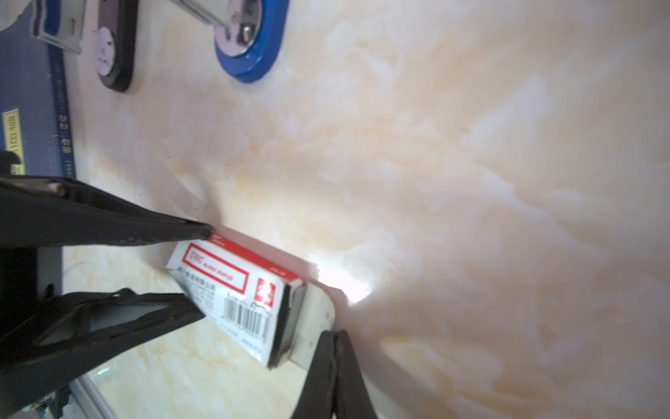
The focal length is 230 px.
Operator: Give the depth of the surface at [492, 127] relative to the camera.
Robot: 71 millimeters
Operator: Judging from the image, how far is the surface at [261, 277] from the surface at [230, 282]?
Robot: 19 millimeters
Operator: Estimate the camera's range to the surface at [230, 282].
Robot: 110 millimeters
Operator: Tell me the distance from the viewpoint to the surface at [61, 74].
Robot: 213 millimeters
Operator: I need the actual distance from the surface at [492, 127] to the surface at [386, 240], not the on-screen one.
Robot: 48 millimeters
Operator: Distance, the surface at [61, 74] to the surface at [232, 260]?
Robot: 263 millimeters
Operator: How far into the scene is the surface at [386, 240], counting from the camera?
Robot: 88 millimeters
